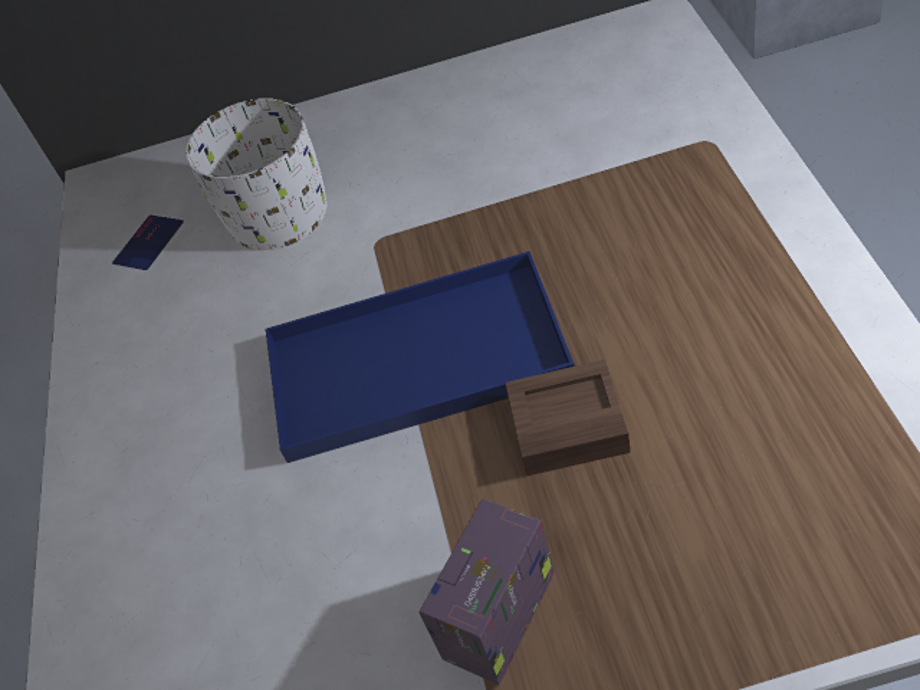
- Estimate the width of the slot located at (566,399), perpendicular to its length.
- 0.039 m
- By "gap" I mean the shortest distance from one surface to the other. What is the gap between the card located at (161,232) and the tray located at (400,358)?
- 0.221 m
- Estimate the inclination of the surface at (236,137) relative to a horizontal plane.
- 88 deg
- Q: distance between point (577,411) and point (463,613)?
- 0.246 m
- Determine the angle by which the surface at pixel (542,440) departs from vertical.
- 90 deg
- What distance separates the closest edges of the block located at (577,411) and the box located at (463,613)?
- 0.079 m
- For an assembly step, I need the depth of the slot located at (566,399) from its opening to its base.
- 0.006 m
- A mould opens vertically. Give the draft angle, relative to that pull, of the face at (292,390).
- 90 deg
